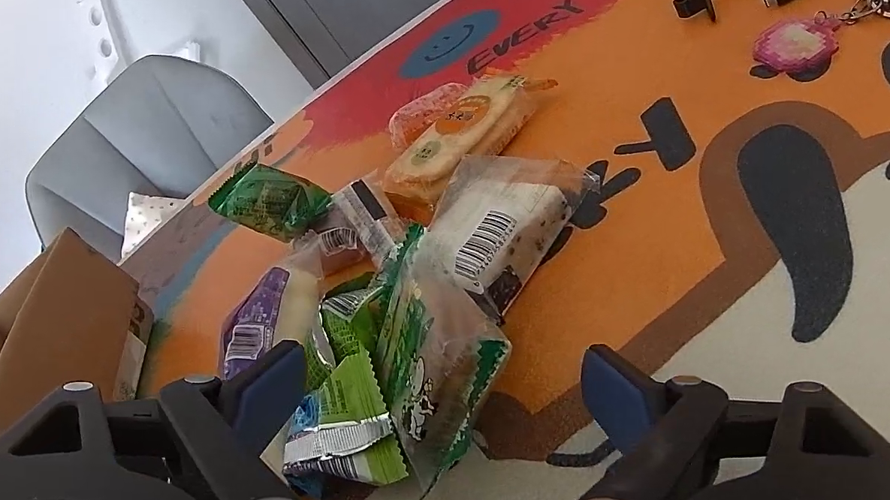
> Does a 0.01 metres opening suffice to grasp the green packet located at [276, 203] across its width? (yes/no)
no
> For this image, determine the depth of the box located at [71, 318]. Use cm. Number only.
29.4
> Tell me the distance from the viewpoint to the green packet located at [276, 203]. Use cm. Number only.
27.3
